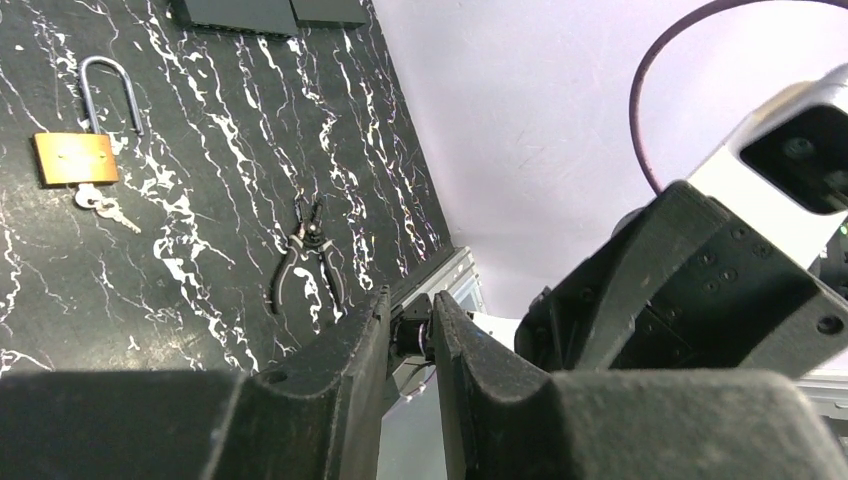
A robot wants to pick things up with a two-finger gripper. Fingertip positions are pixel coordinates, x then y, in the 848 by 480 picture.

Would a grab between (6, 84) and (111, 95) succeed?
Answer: No

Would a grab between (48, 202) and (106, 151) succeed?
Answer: No

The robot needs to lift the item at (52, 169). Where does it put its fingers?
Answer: [[17, 145], [120, 153]]

